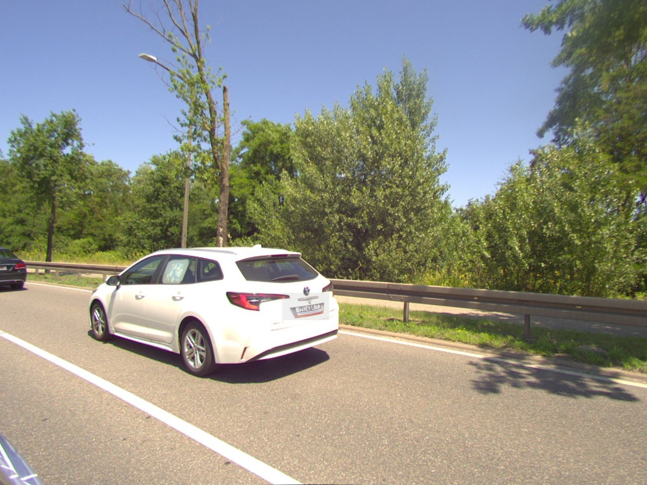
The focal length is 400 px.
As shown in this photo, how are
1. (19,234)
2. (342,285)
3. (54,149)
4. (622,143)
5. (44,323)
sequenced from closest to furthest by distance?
1. (342,285)
2. (44,323)
3. (622,143)
4. (54,149)
5. (19,234)

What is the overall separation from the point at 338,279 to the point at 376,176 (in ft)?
37.7

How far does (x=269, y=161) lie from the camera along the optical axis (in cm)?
2708

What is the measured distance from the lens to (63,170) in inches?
717

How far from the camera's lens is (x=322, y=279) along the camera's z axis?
4069mm

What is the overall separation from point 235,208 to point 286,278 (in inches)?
969

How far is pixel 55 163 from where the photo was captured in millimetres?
19076

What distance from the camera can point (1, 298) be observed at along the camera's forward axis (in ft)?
37.8

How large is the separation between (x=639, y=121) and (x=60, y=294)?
15.1 metres

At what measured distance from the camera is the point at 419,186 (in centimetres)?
1375

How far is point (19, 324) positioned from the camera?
25.4 ft

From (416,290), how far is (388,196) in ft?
22.2

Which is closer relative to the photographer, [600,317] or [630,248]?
[600,317]

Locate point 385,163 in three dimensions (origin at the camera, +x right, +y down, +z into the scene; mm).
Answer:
(2005, -2476, 12956)

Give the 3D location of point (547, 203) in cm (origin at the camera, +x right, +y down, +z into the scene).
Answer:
(672, -114, 1223)

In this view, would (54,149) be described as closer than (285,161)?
Yes

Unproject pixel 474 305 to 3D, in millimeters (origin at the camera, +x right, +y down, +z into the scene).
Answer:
(2257, 911, 6060)

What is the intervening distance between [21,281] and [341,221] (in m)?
10.5

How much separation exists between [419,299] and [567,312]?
2.08 metres

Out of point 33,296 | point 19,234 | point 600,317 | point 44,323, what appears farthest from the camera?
point 19,234

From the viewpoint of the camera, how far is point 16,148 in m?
18.0

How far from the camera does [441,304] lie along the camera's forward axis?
6.42m
